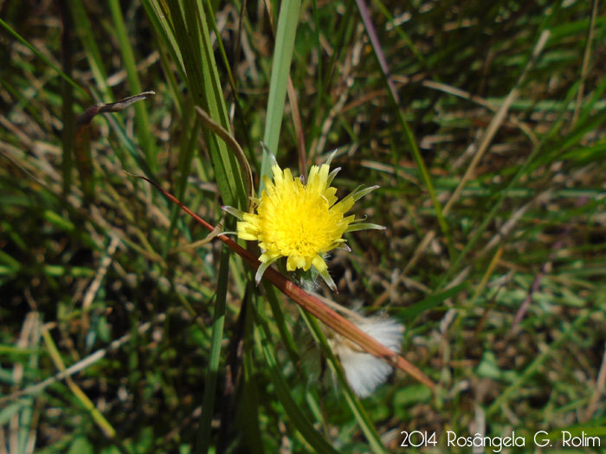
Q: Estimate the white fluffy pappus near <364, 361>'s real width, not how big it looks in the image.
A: Roughly 1.7cm
